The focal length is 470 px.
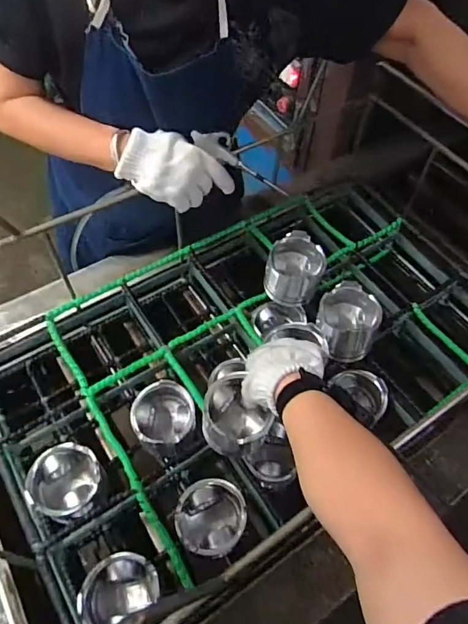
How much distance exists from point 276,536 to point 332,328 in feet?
1.09

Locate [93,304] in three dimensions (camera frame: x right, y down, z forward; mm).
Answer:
(-243, -14, 816)

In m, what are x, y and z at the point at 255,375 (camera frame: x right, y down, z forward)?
(0.026, 0.075, 0.557)

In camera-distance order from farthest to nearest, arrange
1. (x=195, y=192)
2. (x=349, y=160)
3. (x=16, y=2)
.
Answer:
(x=349, y=160), (x=195, y=192), (x=16, y=2)

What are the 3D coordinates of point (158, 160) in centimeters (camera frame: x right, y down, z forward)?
(-10.5, -21.4, 65.7)

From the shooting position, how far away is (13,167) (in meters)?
2.04

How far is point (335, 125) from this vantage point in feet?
3.54

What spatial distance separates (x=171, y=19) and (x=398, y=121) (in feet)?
1.57

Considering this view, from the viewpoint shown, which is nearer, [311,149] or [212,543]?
[212,543]

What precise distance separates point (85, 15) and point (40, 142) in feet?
0.62

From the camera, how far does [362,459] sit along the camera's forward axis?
0.42 meters

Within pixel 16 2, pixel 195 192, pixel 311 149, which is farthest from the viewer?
pixel 311 149

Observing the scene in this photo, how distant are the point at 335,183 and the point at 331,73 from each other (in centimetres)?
24.5

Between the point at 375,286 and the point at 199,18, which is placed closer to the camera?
the point at 199,18

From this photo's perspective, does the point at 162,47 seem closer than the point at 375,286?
Yes

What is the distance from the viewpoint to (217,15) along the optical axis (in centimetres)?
59.2

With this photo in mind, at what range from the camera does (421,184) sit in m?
0.88

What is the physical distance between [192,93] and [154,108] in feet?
0.19

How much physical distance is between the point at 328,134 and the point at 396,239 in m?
0.33

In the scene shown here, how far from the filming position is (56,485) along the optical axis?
0.67m

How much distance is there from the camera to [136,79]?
618 mm

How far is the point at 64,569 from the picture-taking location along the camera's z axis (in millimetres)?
634

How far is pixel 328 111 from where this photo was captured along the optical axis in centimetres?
108.2
